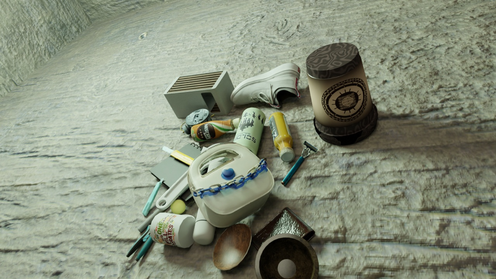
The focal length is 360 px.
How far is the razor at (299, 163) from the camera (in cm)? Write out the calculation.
Edge pixels: (314, 147), (281, 183)
Real size parallel to the image plane ≈ 13.1 cm
Size in pixels = √((314 - 281)² + (183 - 147)²) = 49 px
Depth = focal length × real size / size in pixels = 360 × 13.1 / 49 = 96.2 cm
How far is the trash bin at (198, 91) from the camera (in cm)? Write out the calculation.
Edge pixels: (164, 96), (234, 87)
Real size parallel to the image plane ≈ 25.9 cm
Size in pixels = √((234 - 164)² + (96 - 87)²) = 71 px
Depth = focal length × real size / size in pixels = 360 × 25.9 / 71 = 131.3 cm
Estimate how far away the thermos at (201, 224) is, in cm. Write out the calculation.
Edge pixels: (218, 161), (202, 245)
Real size parallel to the image plane ≈ 22.0 cm
Size in pixels = √((218 - 202)² + (245 - 161)²) = 86 px
Depth = focal length × real size / size in pixels = 360 × 22.0 / 86 = 92.1 cm
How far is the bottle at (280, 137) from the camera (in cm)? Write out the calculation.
Edge pixels: (273, 112), (290, 162)
Real size parallel to the image plane ≈ 15.1 cm
Size in pixels = √((290 - 273)² + (162 - 112)²) = 53 px
Depth = focal length × real size / size in pixels = 360 × 15.1 / 53 = 102.6 cm
